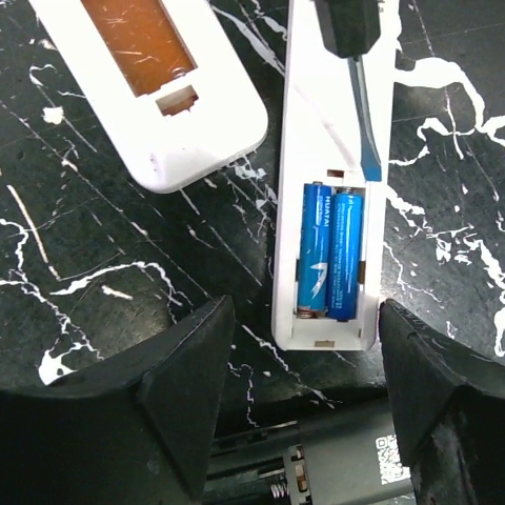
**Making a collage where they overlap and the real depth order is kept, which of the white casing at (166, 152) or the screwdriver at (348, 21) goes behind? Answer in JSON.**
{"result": "the white casing"}

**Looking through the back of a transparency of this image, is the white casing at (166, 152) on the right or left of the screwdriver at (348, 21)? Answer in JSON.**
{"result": "right"}

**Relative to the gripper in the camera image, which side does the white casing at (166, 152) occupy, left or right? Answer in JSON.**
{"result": "left"}

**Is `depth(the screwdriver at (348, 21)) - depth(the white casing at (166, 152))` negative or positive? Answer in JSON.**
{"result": "negative"}

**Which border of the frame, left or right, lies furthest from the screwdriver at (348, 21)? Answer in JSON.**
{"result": "left"}

